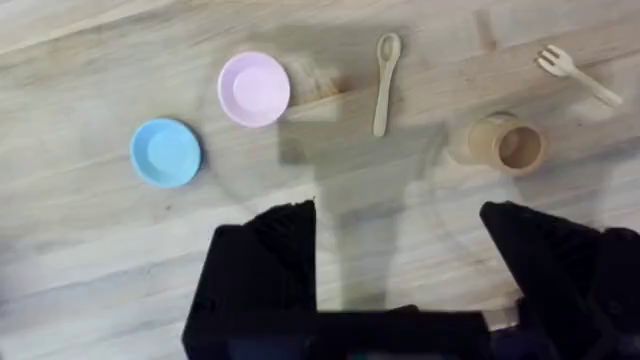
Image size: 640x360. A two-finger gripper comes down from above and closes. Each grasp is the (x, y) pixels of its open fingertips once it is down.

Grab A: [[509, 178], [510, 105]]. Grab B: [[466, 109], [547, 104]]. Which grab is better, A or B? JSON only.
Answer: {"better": "A", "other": "slips"}

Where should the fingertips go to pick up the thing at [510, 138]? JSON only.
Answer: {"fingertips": [[490, 177], [519, 109]]}

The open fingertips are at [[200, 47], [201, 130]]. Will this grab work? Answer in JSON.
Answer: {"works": false, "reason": "misses"}

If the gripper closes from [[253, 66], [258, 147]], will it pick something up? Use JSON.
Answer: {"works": false, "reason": "finger_hits_object"}

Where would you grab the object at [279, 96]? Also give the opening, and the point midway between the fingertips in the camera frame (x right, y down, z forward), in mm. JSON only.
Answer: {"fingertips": [[250, 47], [261, 130]], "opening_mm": 90, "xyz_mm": [-68, -104, 406]}

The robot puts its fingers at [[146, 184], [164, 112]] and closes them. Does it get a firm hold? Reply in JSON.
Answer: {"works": true}

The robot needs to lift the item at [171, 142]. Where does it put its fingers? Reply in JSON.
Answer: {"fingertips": [[148, 116], [188, 186]]}

